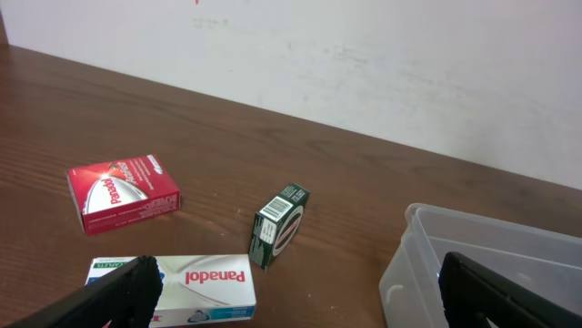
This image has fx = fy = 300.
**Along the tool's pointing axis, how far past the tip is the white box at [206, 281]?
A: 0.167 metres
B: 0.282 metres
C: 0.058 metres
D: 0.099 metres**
D

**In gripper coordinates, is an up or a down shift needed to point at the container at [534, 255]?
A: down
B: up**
A

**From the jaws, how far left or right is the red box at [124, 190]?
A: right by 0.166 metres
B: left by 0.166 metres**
B

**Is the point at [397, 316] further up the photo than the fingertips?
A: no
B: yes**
A

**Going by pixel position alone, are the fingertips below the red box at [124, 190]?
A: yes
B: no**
A

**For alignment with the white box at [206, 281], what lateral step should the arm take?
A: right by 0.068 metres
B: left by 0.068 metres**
B

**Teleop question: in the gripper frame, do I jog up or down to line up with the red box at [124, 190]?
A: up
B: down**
B

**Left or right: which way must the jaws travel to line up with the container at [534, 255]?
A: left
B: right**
B

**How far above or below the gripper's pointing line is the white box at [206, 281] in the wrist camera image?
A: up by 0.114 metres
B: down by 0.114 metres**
B

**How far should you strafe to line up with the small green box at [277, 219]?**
Left by 0.013 metres

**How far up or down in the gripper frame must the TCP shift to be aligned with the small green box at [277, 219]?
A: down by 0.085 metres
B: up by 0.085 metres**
A

